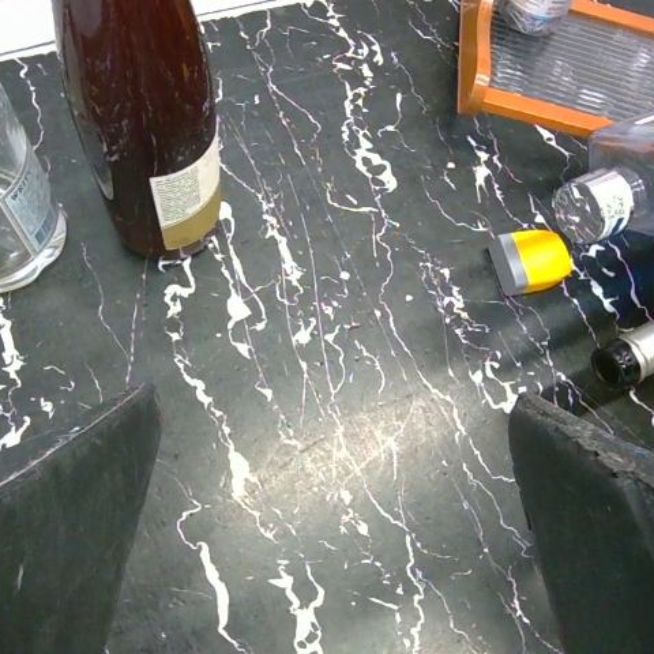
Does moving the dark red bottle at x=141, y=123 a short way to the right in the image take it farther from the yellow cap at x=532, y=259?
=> no
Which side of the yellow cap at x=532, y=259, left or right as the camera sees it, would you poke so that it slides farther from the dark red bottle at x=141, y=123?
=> left
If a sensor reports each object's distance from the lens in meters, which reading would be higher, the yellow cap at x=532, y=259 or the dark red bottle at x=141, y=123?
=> the yellow cap
